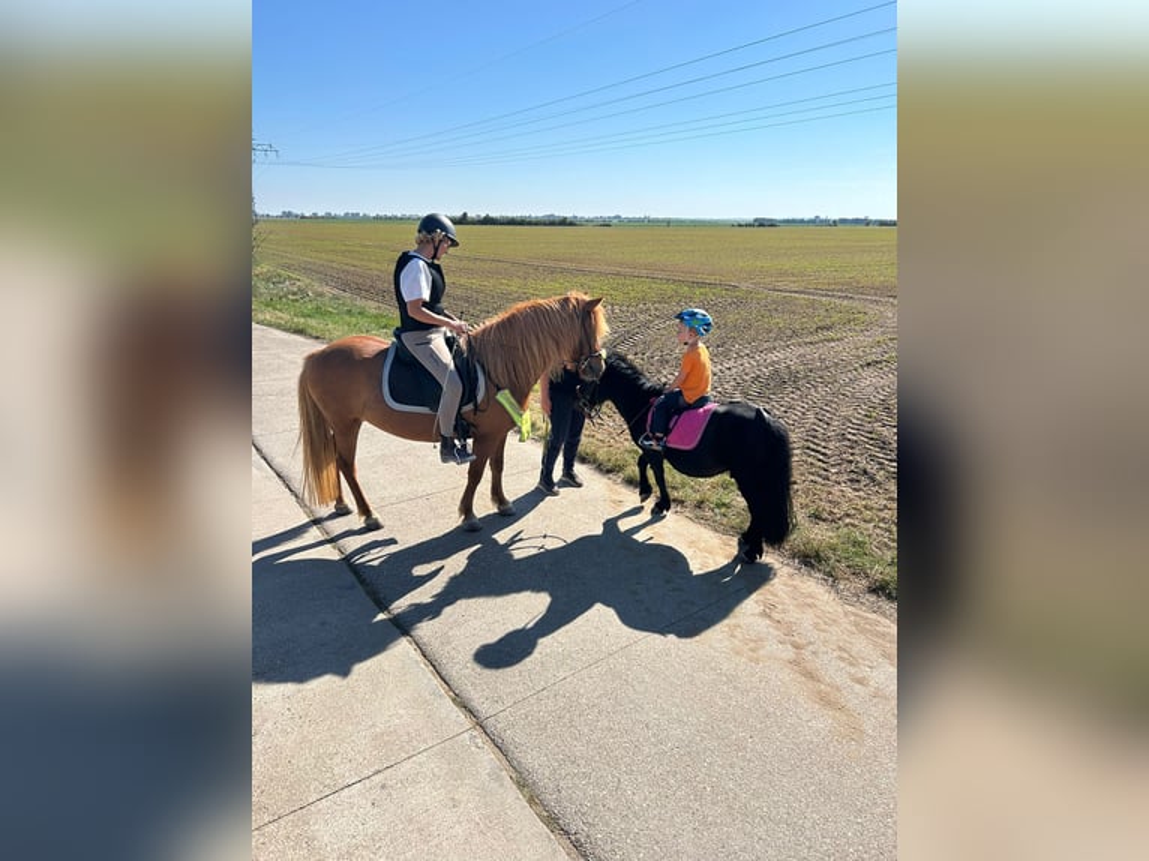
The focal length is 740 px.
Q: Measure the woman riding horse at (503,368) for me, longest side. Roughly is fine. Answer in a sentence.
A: It measures roughly 2.0 m.
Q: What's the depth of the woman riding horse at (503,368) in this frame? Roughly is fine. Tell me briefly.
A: Around 4.5 m.
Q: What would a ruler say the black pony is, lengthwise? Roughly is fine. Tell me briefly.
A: Approximately 1.3 m.
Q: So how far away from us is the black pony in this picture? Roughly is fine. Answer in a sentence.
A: The camera is 4.3 m from the black pony.
